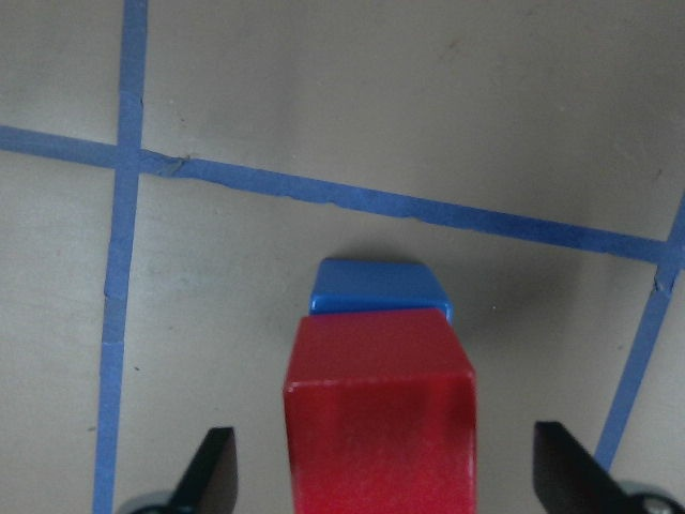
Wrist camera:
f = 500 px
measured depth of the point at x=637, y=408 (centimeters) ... 23.4
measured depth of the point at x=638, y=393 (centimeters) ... 23.2
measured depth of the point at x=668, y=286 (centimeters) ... 21.9
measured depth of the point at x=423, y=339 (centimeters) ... 14.9
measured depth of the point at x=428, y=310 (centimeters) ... 16.9
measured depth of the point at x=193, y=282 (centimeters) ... 22.0
